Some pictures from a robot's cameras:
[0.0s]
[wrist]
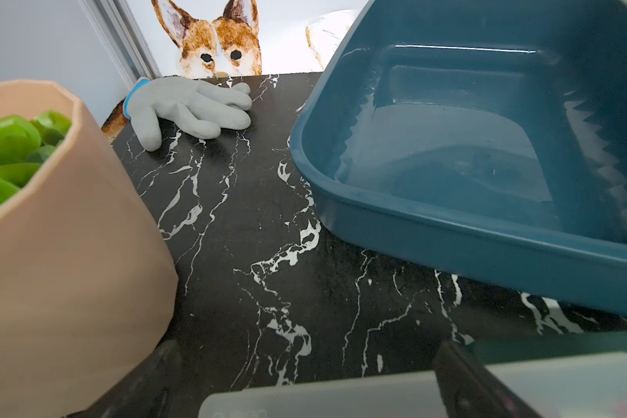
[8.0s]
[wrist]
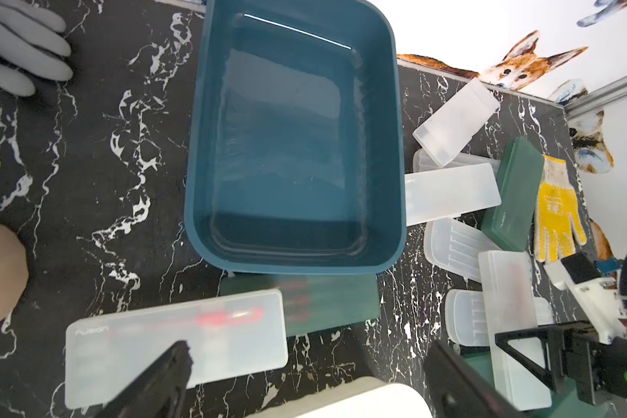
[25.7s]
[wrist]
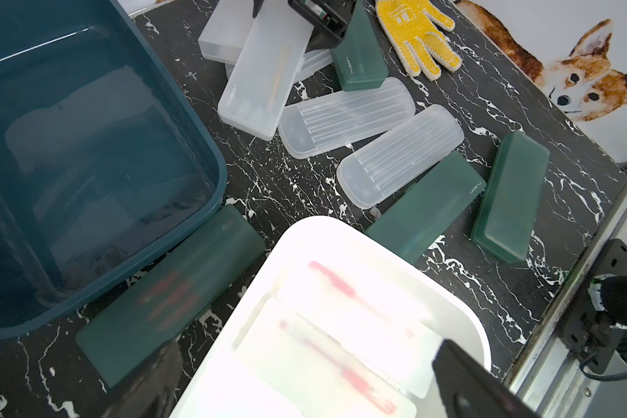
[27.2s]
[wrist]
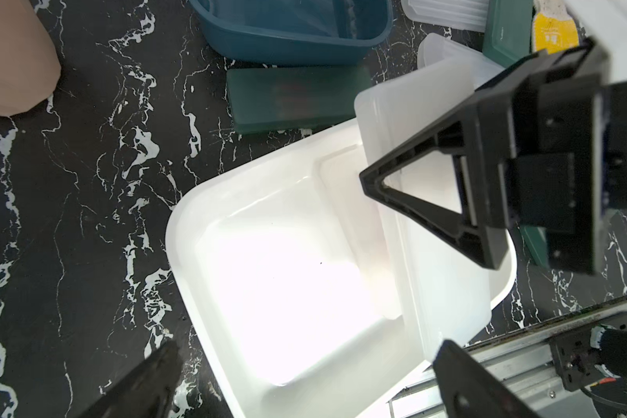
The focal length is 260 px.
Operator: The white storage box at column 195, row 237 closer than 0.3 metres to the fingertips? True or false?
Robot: True.
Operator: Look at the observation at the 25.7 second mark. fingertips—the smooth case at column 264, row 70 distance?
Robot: ~0.293 metres.
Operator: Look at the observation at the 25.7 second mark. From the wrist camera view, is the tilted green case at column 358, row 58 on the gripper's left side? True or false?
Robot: False.
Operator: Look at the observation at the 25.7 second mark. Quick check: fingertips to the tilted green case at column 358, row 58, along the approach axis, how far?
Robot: ~0.380 metres.
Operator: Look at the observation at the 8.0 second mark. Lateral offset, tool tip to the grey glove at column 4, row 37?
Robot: Left by 0.305 metres.
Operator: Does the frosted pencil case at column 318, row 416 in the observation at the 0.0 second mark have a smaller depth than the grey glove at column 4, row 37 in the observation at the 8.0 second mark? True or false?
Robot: True.
